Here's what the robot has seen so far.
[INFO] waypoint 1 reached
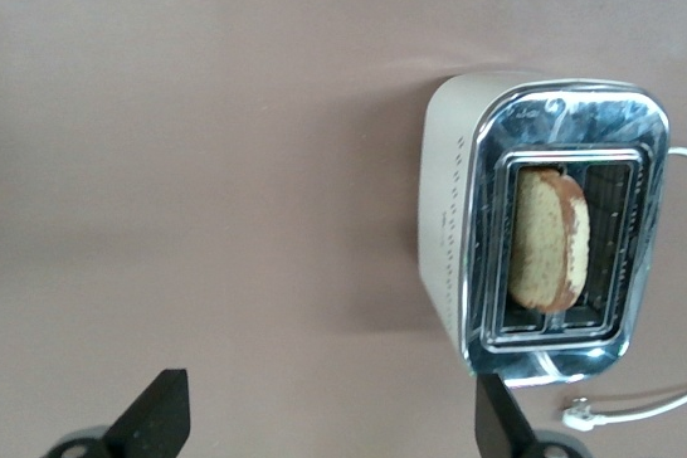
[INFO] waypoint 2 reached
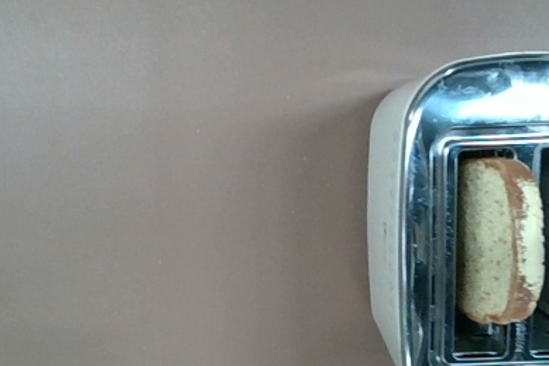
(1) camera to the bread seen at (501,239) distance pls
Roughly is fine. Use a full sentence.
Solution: The bread seen at (501,239) has a depth from the camera of 0.33m.
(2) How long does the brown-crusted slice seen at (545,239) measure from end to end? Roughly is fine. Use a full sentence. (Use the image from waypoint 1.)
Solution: The longest visible dimension of the brown-crusted slice seen at (545,239) is 0.11m.
